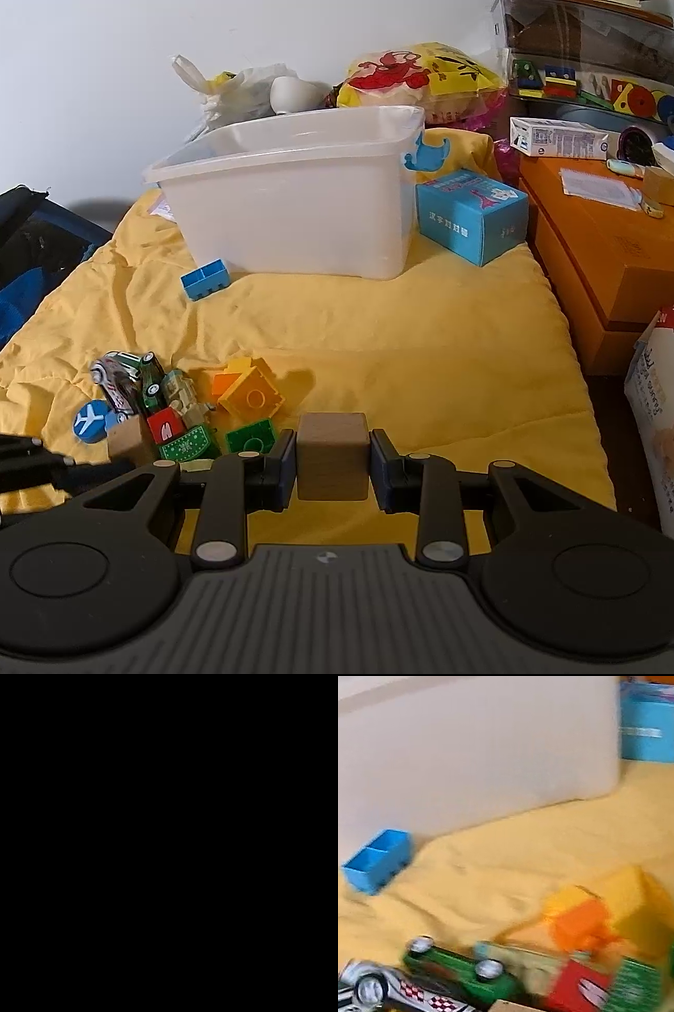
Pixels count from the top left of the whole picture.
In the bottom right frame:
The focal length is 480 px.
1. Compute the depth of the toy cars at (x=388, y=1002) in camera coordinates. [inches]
The toy cars at (x=388, y=1002) sits about 7.7 in away.
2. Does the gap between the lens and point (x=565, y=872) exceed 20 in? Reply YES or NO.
NO
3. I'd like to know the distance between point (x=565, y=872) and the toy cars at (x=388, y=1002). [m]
That's roughly 0.135 m.
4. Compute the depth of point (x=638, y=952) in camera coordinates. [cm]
That's 20.7 cm.
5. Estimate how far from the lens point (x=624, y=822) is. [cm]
Looks like 33.2 cm.
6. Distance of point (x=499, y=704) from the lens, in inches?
I'd estimate 12.6 in.
